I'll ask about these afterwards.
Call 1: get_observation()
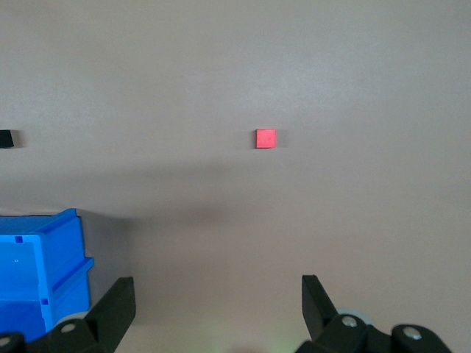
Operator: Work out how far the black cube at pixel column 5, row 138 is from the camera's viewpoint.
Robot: approx. 57.7 cm
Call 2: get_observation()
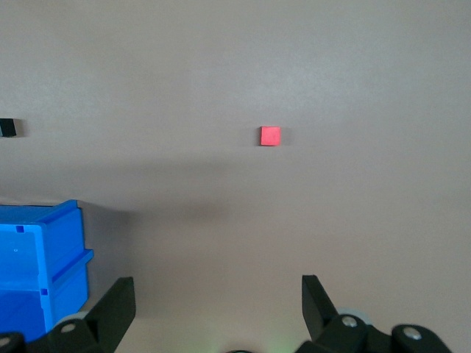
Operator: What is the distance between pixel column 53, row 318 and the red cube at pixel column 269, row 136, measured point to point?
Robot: approx. 51.6 cm
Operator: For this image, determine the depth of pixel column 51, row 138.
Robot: approx. 59.1 cm
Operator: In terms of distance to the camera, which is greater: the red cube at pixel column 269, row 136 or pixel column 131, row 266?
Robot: pixel column 131, row 266
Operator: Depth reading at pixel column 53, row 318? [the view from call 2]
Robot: approx. 50.6 cm
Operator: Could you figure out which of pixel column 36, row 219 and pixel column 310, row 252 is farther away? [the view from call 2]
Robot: pixel column 310, row 252
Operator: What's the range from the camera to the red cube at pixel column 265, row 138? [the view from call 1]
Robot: approx. 55.2 cm
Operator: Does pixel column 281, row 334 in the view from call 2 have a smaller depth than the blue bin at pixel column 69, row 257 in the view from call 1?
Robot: nope
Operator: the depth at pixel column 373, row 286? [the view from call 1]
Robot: approx. 62.2 cm
